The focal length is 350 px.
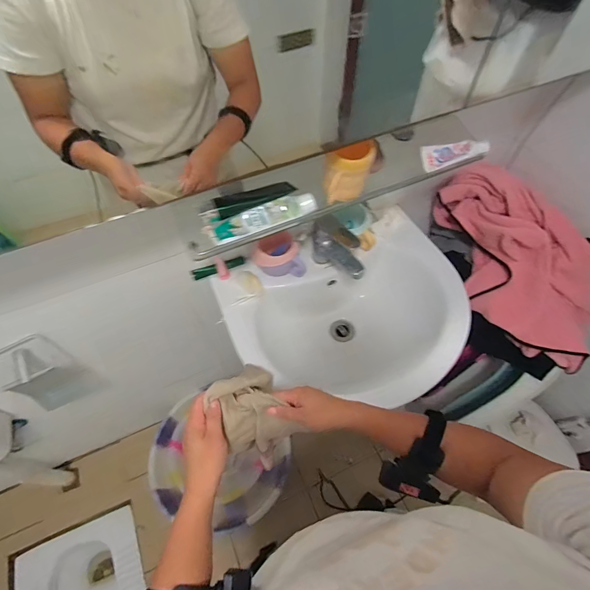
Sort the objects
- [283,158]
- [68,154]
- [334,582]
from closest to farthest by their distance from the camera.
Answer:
[334,582], [68,154], [283,158]

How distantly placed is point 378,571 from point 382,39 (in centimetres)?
177.2

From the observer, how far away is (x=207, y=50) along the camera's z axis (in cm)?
74.8

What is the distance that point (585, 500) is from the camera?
0.27m

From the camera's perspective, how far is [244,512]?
1151 mm

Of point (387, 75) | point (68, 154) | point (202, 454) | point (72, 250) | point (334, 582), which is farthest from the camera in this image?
point (387, 75)

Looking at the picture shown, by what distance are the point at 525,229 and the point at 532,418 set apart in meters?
0.64

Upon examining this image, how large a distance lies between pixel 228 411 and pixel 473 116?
2.968ft

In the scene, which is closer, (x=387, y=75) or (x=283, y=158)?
(x=387, y=75)

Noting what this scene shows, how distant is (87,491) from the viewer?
128.9 centimetres

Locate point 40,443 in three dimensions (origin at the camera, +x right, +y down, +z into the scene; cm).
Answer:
(-82.6, 48.1, 113.7)

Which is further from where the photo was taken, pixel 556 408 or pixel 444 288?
pixel 556 408

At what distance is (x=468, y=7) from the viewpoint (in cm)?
78.1

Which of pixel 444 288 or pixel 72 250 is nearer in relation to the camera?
pixel 444 288

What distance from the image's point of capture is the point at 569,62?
0.69 meters

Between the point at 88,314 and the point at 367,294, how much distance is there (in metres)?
0.85

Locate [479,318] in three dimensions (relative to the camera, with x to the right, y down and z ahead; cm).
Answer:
(45.1, 5.7, 85.5)

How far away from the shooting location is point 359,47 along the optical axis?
1.58m

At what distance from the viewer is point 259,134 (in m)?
2.12

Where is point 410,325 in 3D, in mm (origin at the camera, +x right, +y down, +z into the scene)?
(256, 67, 775)

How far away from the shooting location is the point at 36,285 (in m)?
0.95

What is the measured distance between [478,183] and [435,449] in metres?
0.63

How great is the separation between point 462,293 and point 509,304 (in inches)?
8.04
